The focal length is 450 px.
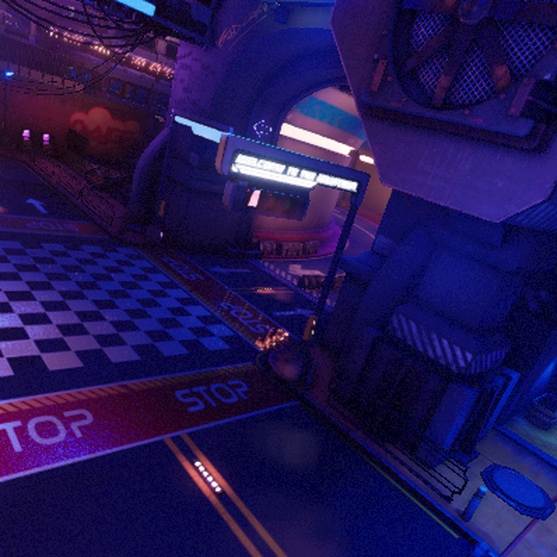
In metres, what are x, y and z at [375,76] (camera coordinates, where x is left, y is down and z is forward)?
(-2.21, -4.50, 10.70)

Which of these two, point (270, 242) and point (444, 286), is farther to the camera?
point (270, 242)

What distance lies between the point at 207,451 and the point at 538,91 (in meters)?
10.5

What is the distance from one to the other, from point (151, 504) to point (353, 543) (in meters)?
4.58

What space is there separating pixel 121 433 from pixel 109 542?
10.5 ft

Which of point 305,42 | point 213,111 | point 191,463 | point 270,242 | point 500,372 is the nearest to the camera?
point 191,463

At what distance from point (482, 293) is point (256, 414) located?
7.46m

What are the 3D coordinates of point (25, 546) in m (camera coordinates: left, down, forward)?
(4.50, 4.80, 7.55)

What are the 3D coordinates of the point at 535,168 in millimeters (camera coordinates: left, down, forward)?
(-5074, -2110, 9070)

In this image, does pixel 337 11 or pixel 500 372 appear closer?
pixel 337 11

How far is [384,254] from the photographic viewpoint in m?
17.5

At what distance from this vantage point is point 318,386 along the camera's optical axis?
15575 mm

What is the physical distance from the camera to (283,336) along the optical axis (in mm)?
19388

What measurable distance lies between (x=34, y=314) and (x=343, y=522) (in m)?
12.1

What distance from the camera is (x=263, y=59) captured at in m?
24.6

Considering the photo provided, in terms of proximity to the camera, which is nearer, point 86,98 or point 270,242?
point 270,242

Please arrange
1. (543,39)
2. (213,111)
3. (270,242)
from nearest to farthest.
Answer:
1. (543,39)
2. (213,111)
3. (270,242)

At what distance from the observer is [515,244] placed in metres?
11.8

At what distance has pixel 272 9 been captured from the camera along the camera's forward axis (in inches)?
835

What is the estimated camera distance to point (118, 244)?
25.0 m

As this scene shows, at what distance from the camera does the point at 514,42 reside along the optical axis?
899 cm

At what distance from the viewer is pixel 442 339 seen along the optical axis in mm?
13153

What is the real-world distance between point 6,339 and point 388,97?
41.2ft
